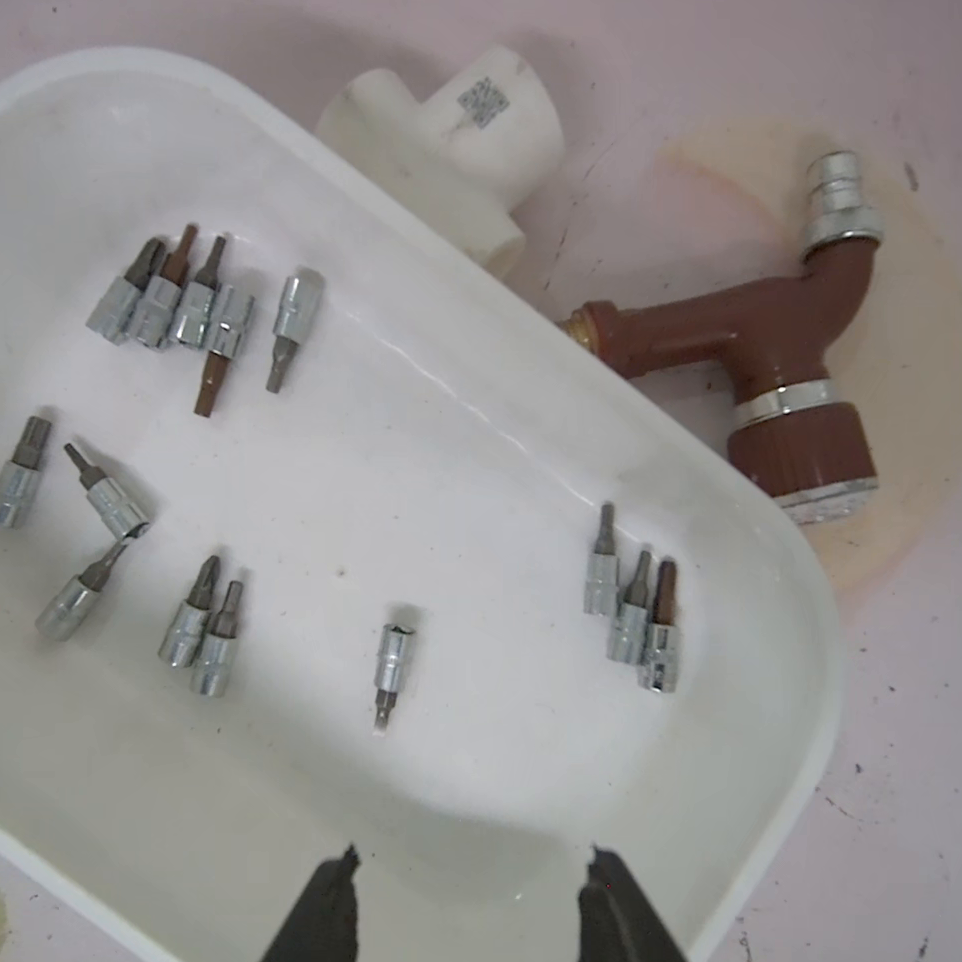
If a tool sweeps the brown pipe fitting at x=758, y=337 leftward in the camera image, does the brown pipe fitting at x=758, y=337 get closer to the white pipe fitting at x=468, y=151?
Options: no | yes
yes
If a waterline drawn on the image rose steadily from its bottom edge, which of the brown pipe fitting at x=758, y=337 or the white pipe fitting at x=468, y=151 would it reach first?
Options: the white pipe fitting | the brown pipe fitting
the brown pipe fitting
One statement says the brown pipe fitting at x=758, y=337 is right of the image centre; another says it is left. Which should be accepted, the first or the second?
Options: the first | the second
the first
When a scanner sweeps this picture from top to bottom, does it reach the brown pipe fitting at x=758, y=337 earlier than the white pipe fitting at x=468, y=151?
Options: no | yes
no
